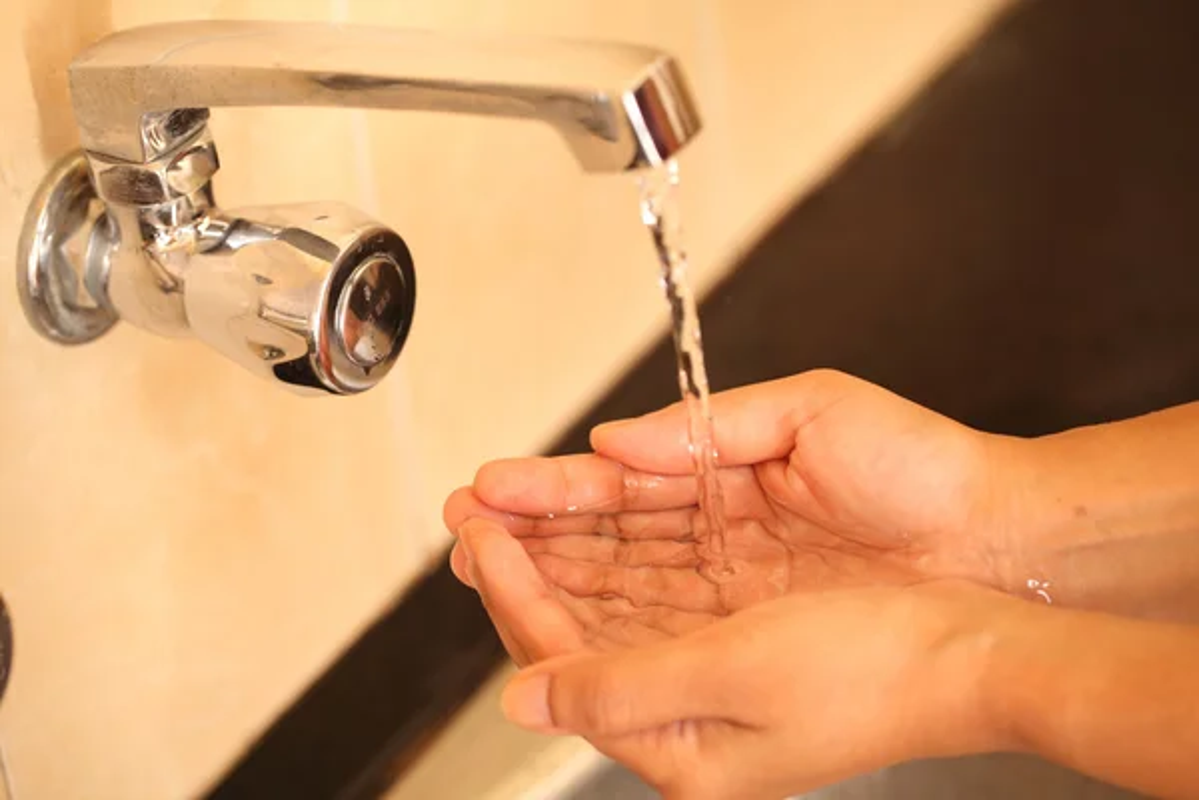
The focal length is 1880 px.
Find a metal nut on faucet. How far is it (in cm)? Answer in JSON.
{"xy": [158, 173], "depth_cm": 47.5}
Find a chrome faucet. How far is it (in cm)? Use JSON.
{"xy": [306, 251], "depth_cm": 47.3}
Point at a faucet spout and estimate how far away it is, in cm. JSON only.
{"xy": [376, 71], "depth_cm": 43.1}
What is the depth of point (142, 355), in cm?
54.3
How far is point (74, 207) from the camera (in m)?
0.504
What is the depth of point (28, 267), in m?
0.498
